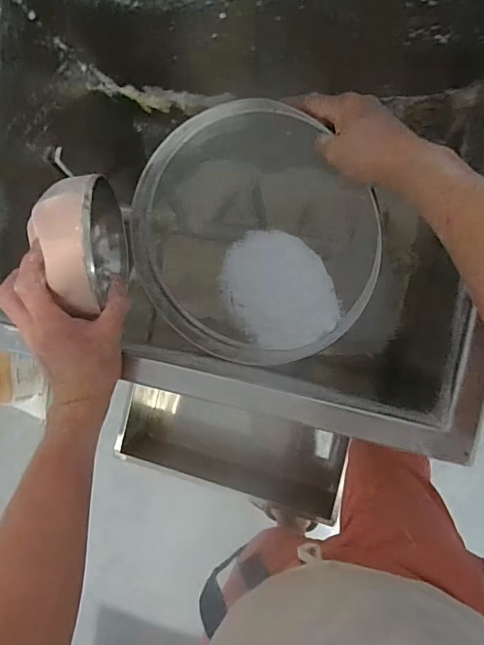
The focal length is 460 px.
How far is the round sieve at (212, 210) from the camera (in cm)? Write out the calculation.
Edge pixels: (255, 99), (255, 367)
Actual size ≈ 32.5 cm
Apparent size = 367 - 99 = 268 px
Depth = focal length × actual size / apparent size = 460 × 32.5 / 268 = 55.8 cm
